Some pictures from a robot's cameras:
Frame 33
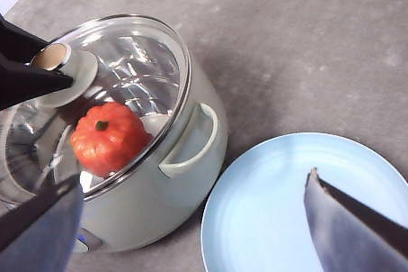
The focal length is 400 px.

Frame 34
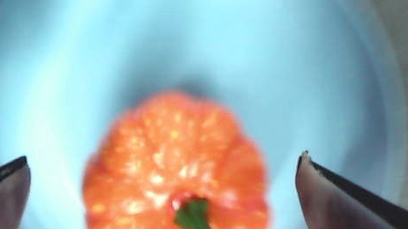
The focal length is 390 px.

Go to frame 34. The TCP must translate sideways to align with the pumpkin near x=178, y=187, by 5 millimeters right.
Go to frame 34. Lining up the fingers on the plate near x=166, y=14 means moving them 1 millimeter right and 36 millimeters up.
